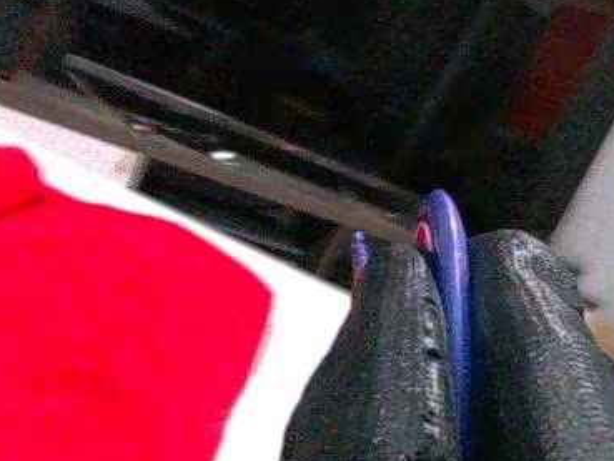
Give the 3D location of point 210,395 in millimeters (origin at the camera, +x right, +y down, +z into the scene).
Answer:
(-53, 93, 394)

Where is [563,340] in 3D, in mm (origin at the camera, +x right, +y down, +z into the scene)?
(26, 11, 66)

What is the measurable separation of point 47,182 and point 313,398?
2.012ft

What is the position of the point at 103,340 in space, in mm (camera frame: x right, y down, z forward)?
(-108, 59, 383)

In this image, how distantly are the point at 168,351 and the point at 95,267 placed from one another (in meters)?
0.105

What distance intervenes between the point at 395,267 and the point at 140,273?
0.427 metres

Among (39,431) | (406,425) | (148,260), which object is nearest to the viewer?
(406,425)

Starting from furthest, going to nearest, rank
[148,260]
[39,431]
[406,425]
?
[148,260] > [39,431] > [406,425]

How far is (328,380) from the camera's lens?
6.8 cm

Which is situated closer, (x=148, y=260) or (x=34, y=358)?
(x=34, y=358)

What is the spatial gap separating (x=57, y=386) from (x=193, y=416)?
0.069 meters

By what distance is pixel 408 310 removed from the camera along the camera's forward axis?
0.070 m

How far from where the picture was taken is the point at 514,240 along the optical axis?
0.083 m

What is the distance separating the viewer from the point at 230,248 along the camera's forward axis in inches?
28.29

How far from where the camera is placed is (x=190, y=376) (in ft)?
1.291

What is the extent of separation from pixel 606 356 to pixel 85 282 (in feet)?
1.366

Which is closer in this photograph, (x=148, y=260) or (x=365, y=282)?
(x=365, y=282)

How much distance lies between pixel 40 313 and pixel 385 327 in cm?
35.8

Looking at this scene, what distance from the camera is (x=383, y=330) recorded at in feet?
0.222

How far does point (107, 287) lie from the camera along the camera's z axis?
448 millimetres

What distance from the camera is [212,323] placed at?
1.538 feet

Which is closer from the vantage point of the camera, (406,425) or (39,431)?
(406,425)

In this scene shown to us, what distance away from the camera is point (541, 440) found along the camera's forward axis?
5.9 centimetres
